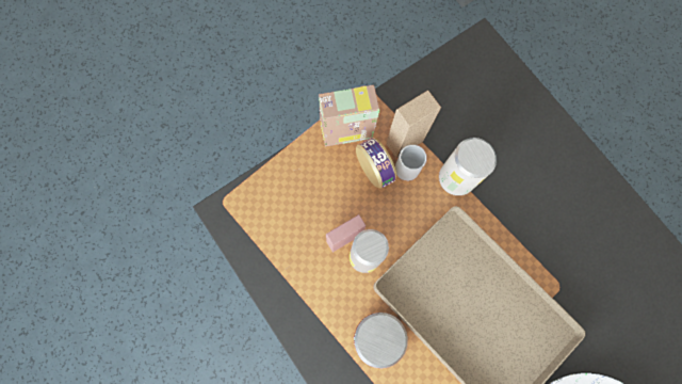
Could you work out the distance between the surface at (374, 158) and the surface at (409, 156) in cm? 10.7 centimetres
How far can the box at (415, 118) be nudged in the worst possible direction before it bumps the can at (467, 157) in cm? 5.8 centimetres
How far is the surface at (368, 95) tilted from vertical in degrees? 90 degrees
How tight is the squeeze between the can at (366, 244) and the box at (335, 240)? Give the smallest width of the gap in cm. 0.9 centimetres
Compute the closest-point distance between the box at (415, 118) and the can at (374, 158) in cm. 2.8 centimetres
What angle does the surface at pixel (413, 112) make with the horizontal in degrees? 0 degrees
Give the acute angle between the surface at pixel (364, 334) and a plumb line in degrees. 89 degrees
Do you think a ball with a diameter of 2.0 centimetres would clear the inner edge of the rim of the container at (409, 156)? yes
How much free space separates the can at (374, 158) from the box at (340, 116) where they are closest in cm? 1.5 centimetres
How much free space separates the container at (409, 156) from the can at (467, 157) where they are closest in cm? 3.5 centimetres
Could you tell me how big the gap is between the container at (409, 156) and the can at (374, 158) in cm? 1.4 centimetres
